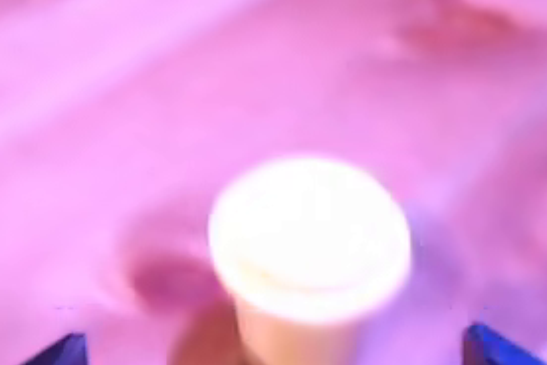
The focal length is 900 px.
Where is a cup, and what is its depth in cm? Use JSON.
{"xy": [306, 235], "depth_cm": 16.2}
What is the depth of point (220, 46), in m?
0.271
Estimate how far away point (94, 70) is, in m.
0.263
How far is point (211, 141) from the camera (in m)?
0.239
